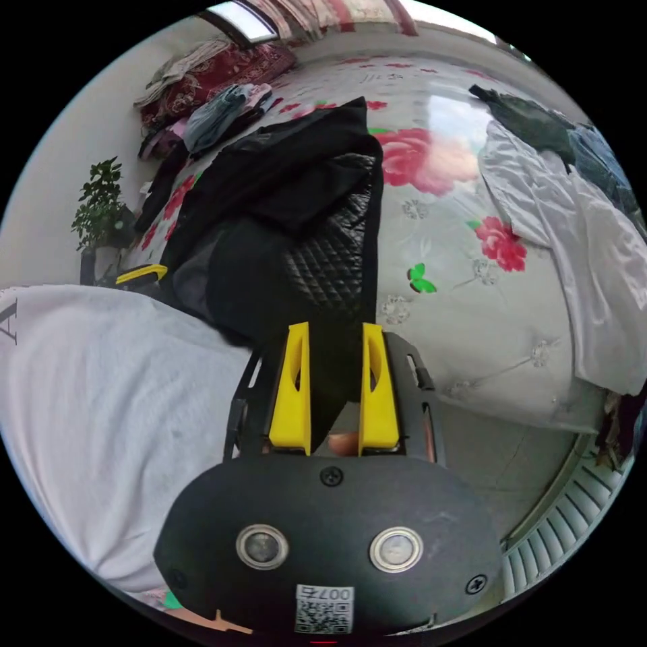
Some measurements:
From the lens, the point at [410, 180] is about 27.3 centimeters away.
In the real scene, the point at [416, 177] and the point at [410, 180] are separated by 1.8 centimeters, point to point.
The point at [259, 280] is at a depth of 33.5 centimeters.
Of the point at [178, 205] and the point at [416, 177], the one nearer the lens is the point at [416, 177].
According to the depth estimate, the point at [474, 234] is 22.7 centimeters from the camera.
